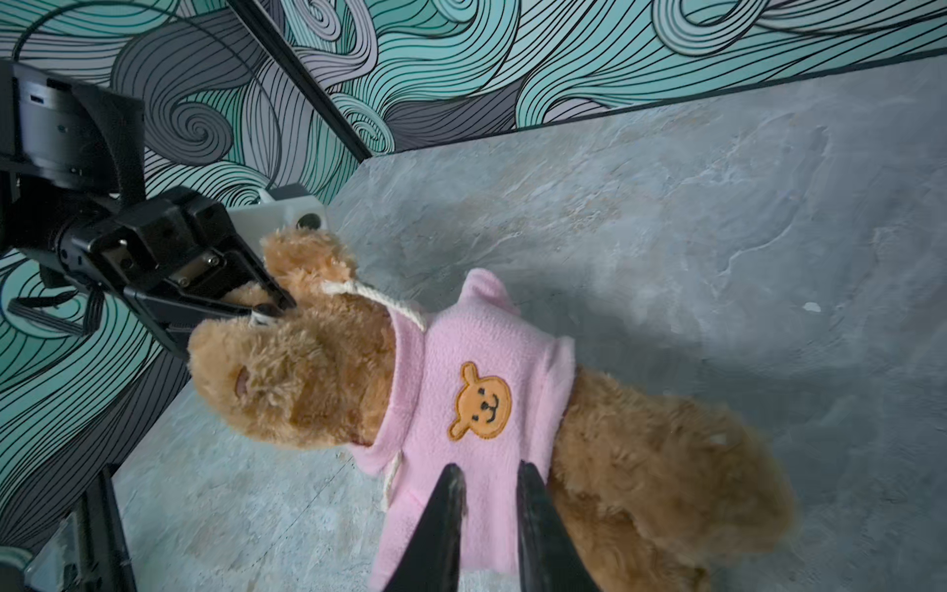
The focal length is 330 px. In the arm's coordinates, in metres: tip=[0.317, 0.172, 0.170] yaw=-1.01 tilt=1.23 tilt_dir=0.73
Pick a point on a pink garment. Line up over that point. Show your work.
Pink garment: at (478, 334)
Going straight down, the gripper lands at: (596, 547)
Gap right in the image ~ -0.021 m
Gap up in the image ~ 0.079 m
Image right, in the arm's axes = (cos(yaw), sin(yaw)) = (cos(-1.01), sin(-1.01)) = (0.532, -0.847)
Image up, in the arm's axes = (-sin(yaw), cos(yaw)) = (0.847, 0.532)
Move = gap right * image right + gap up * image up = -0.021 * (0.532, -0.847) + 0.079 * (0.847, 0.532) = (0.056, 0.060) m
New position = tip + move = (0.317, 0.172) + (0.056, 0.060) = (0.373, 0.232) m
Distance to move = sqrt(0.056**2 + 0.060**2) = 0.082 m
Lined up to begin with (within 0.02 m)? 0.082 >= 0.02, so no
